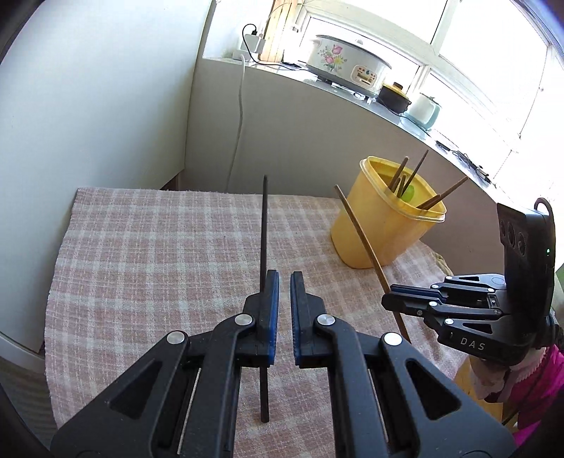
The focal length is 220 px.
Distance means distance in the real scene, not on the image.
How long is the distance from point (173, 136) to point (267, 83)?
24.4cm

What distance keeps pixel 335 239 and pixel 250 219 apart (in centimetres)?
14.0

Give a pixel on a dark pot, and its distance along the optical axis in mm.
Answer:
[394,96], 679 mm

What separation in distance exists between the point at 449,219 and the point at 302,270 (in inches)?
18.47

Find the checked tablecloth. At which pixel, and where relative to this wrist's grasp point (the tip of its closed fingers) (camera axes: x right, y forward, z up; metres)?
(158,246), offset (-0.165, 0.125, 0.003)

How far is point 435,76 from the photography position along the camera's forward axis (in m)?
0.741

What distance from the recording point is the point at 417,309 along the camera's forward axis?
14.4cm

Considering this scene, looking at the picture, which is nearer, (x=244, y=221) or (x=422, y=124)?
(x=244, y=221)

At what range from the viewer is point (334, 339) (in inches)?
2.70

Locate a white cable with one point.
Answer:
[241, 116]

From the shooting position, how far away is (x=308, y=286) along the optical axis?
0.934 ft

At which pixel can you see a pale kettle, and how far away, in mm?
(425, 109), 716 mm

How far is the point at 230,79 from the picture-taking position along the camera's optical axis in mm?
403

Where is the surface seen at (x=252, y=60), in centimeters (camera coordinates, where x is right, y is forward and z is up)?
(-8.3, 46.6, 43.9)

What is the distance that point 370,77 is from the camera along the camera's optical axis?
49.4cm

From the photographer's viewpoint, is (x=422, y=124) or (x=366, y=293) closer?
(x=366, y=293)

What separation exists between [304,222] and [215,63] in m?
0.411

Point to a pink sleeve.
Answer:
(543, 387)

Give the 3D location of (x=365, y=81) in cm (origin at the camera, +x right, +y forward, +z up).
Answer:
(23.8, 50.2, 41.1)

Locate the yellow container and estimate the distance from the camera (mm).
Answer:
[373,232], 283 mm

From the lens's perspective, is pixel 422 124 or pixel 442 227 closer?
pixel 442 227

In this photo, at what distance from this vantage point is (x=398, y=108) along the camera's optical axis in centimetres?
71.4

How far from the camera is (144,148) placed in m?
0.350
